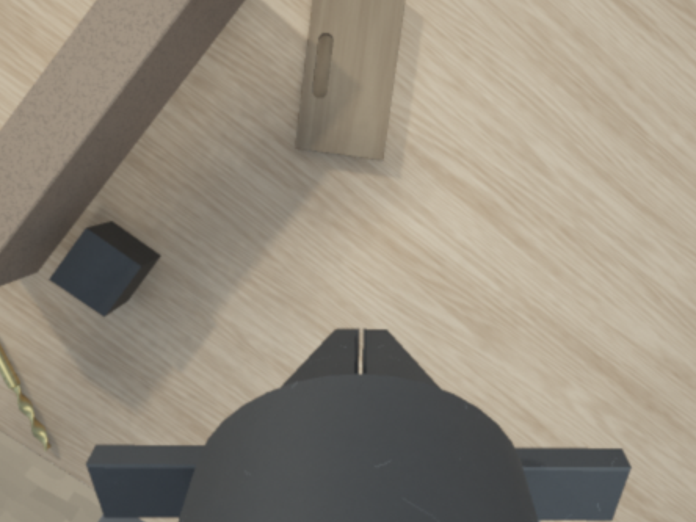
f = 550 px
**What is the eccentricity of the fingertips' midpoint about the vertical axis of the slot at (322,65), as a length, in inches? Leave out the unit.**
4

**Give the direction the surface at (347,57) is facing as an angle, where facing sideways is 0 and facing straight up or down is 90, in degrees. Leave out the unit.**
90

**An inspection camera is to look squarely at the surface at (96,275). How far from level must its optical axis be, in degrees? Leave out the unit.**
90

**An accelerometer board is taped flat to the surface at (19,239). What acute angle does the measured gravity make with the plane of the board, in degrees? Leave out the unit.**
1

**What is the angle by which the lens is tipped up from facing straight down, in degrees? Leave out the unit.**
10

